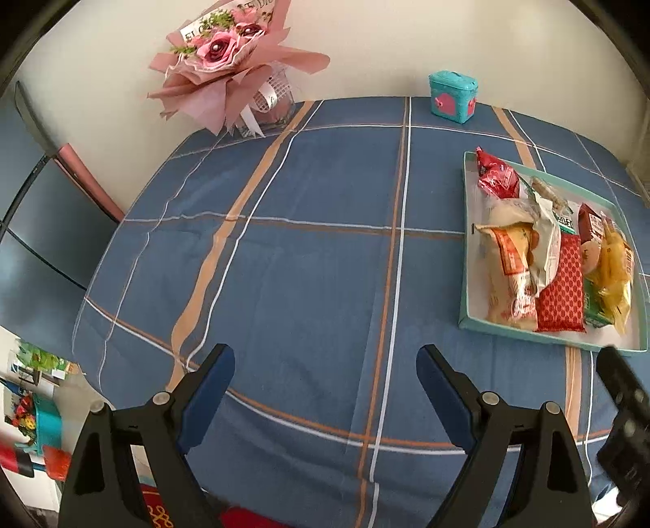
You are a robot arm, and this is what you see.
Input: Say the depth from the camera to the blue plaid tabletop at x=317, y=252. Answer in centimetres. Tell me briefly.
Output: Somewhere near 26.8 cm.
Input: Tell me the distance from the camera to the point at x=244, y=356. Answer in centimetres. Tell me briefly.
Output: Close to 22.9 cm.
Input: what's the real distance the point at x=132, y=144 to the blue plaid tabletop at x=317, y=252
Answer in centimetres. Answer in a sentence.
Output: They're about 101.5 cm apart.
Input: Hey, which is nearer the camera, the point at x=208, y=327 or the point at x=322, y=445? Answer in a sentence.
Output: It's the point at x=322, y=445.
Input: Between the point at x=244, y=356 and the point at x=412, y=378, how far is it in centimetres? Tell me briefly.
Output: roughly 15.7 cm
